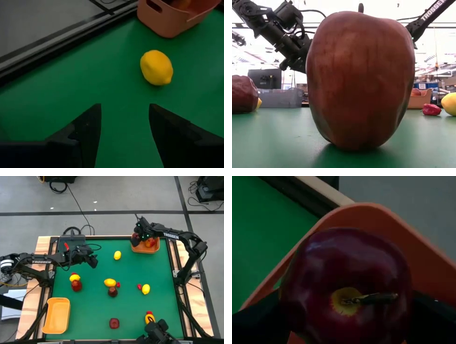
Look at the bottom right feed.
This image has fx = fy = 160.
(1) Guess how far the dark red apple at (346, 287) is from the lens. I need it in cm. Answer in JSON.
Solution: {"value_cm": 6.9}
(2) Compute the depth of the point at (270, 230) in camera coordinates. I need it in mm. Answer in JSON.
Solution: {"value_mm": 185}
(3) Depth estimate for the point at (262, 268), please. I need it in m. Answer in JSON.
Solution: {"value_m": 0.179}
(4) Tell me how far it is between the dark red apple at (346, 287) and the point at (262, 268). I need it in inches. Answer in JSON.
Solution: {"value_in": 5.7}
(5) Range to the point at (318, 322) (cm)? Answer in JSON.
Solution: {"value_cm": 6.6}
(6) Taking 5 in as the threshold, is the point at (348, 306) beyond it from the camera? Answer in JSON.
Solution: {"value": false}
